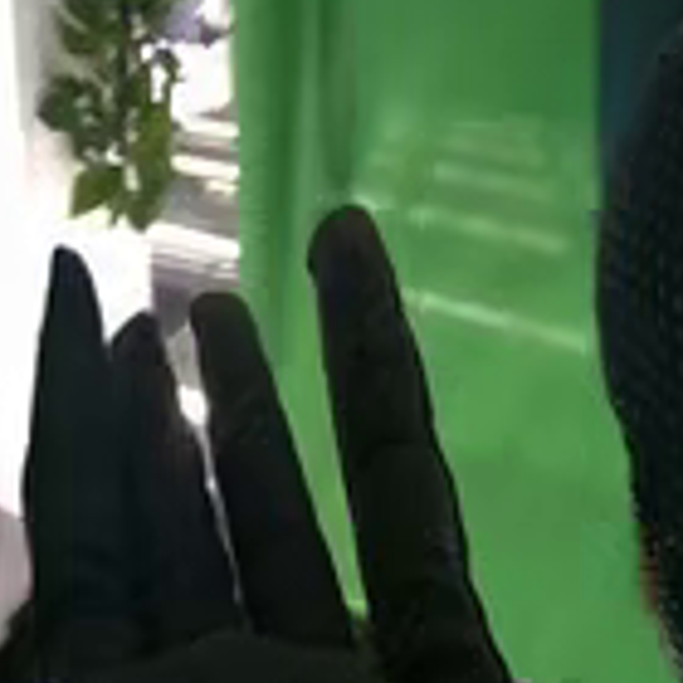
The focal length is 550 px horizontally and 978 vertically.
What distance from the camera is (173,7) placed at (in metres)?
2.625

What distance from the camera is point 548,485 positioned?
4.348ft

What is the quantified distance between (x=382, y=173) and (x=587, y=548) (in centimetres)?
67.8

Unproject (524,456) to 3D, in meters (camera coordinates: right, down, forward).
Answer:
(0.414, 0.149, 1.320)

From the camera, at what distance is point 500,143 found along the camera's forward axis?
1.220 metres

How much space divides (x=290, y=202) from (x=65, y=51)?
5.645ft

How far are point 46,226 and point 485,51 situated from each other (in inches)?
86.34

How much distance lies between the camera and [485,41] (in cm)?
119.1

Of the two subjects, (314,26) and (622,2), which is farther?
(314,26)

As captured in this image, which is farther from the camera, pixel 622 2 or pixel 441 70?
pixel 441 70

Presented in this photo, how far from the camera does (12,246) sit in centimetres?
244.4

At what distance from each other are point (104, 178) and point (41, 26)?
500mm

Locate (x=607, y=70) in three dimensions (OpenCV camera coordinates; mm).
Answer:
(341, -197, 764)

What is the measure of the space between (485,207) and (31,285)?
2189 mm

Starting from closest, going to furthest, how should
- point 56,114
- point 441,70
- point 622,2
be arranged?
point 622,2 → point 441,70 → point 56,114

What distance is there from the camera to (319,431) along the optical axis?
1.419 m

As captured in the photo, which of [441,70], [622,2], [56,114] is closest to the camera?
[622,2]

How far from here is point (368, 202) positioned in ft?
4.213

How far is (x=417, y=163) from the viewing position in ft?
4.110

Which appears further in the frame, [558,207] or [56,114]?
[56,114]

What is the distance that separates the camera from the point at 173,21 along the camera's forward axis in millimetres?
2710

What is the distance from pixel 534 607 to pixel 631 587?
8.23 inches

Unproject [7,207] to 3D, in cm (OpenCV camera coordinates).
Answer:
(-156.1, -35.5, 240.6)
